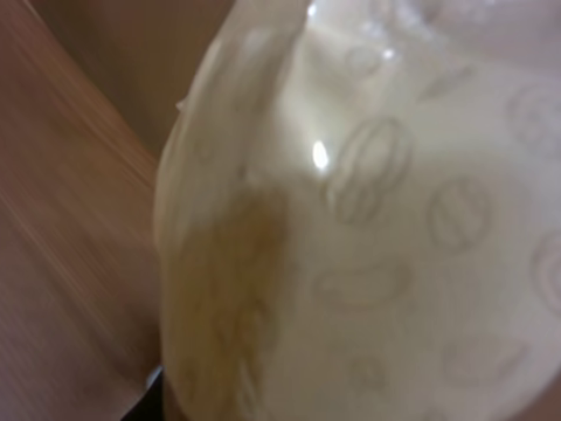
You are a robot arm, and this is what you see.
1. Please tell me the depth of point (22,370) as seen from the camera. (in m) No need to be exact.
about 0.25 m
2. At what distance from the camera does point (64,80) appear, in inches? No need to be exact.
about 17 in
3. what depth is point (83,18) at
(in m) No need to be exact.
about 0.44 m
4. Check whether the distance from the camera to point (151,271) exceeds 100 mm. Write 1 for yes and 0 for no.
1
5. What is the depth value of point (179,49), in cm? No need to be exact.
about 38 cm
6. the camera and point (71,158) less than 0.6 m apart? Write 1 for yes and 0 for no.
1
